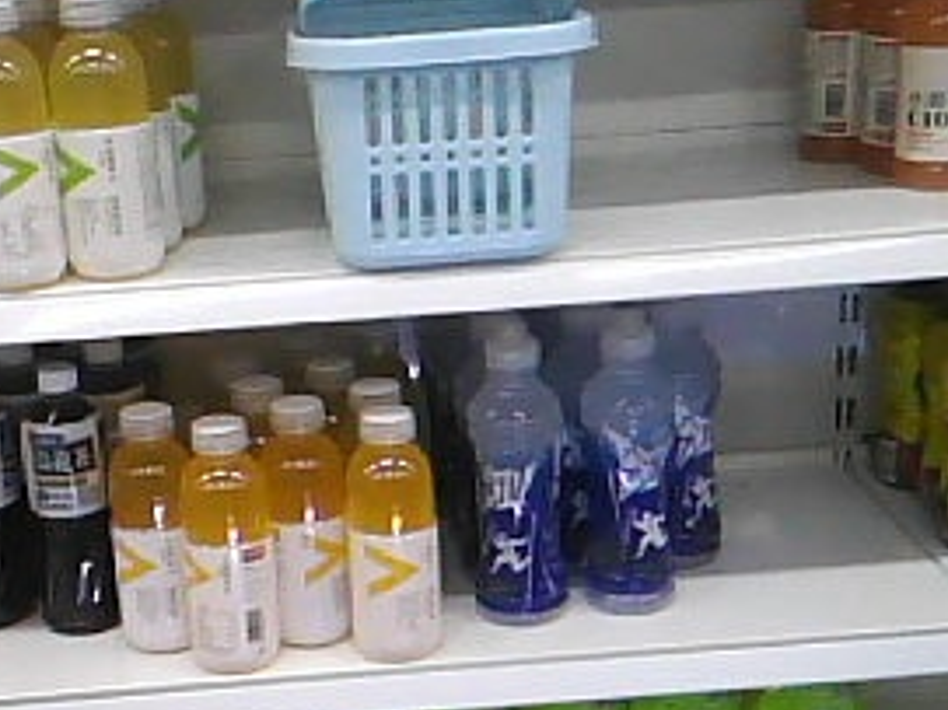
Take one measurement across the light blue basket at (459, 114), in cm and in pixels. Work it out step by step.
Real size ≈ 16.1 cm
Edges: (316, 122), (568, 108)
Apparent size = √((568 - 316)² + (122 - 108)²) = 252 px
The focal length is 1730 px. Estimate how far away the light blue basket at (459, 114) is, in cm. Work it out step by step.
Depth = focal length × real size / apparent size = 1730 × 16.1 / 252 = 110.5 cm
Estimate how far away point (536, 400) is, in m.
1.267
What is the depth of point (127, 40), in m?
1.131
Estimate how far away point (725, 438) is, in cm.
159.9
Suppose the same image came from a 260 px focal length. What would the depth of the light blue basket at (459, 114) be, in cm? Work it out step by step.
Depth = focal length × real size / apparent size = 260 × 16.1 / 252 = 16.6 cm
